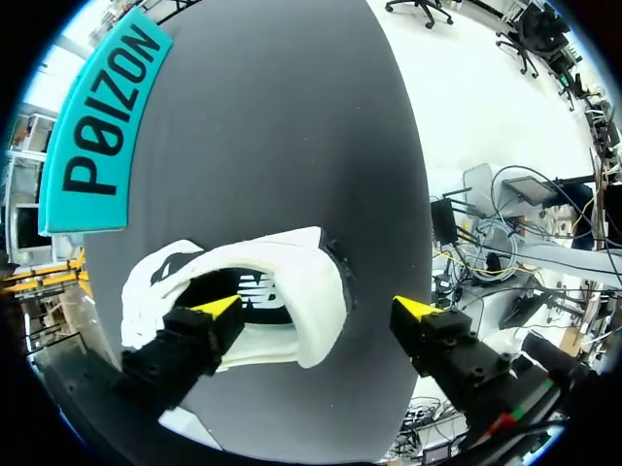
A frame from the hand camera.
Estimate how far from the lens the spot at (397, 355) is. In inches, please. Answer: 7.5 in
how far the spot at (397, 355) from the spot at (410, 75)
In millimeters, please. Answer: 1359 mm
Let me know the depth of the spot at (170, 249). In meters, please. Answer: 0.187 m
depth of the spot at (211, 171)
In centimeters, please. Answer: 20.2 cm
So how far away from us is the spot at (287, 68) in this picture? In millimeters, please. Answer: 191 mm
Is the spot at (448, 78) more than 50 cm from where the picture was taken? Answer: yes
